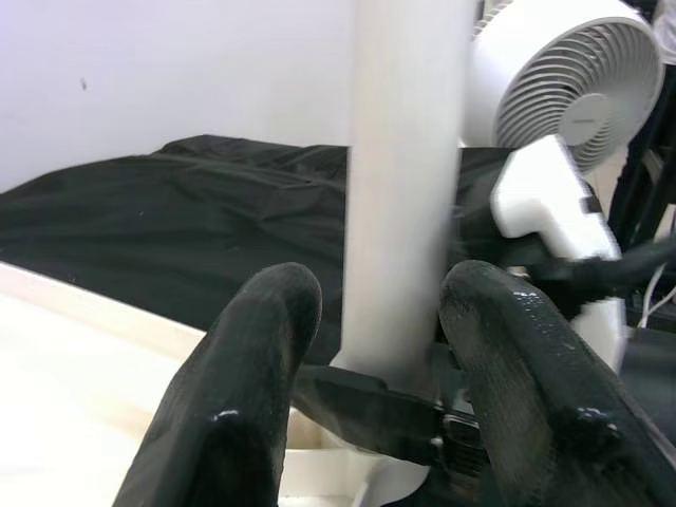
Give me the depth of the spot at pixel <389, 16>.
13 centimeters
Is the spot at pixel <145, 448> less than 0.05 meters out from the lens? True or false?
false
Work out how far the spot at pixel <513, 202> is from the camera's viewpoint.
12 centimeters
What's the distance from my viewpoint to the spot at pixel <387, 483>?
17 centimeters
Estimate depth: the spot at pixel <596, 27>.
51 centimeters
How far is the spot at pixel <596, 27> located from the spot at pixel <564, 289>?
54 centimeters
